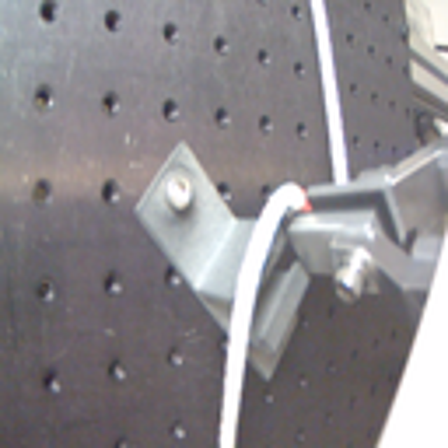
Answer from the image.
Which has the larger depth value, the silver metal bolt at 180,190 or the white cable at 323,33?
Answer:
the white cable
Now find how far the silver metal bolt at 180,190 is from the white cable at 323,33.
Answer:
11.4 cm
